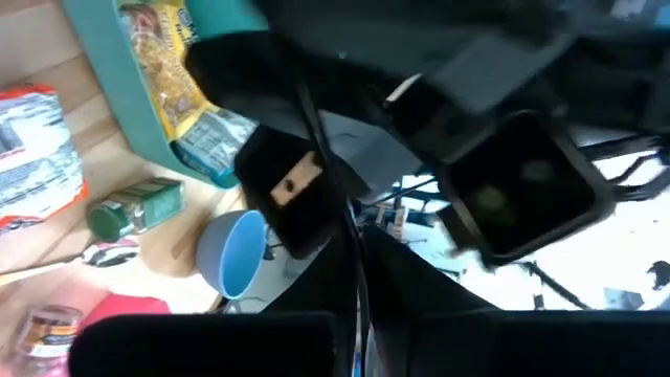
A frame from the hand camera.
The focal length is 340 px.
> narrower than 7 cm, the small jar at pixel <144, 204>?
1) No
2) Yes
2
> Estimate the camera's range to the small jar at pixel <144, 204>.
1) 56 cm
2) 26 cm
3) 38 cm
3
